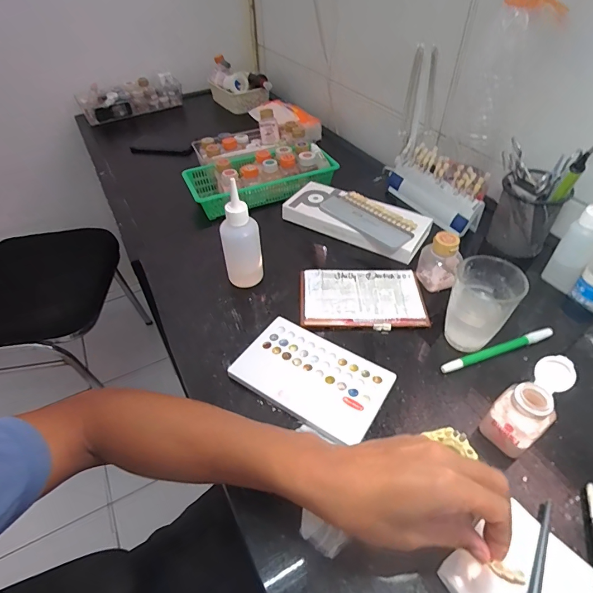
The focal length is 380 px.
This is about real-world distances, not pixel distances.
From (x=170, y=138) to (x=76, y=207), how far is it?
331 millimetres

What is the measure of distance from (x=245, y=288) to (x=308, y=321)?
106 millimetres

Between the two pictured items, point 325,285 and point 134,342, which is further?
point 134,342

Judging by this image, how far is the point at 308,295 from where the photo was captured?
0.483 metres

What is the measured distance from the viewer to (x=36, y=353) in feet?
3.117

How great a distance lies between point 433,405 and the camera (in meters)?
0.389

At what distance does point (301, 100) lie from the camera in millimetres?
1076

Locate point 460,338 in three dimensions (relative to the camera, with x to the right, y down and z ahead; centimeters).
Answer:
(18.3, 4.7, 42.6)

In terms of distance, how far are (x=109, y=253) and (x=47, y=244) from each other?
19.7 centimetres

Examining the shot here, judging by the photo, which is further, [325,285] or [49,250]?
[49,250]

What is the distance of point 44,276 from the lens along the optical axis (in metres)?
1.062

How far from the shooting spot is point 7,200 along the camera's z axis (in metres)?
1.036

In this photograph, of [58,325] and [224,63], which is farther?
[224,63]

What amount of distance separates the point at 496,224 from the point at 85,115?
3.848 feet

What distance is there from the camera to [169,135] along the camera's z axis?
1135mm

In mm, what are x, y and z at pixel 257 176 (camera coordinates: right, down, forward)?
(-79, -240, 763)

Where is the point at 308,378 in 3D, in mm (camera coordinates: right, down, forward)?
(13, 86, 400)

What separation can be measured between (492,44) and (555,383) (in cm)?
43.8

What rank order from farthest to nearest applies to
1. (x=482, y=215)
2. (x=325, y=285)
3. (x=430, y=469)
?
(x=482, y=215) > (x=325, y=285) > (x=430, y=469)

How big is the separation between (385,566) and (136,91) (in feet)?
4.340

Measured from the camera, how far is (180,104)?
1.203 meters

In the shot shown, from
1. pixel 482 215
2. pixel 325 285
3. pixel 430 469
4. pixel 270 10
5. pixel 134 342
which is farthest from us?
pixel 134 342

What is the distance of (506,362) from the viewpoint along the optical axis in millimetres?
430
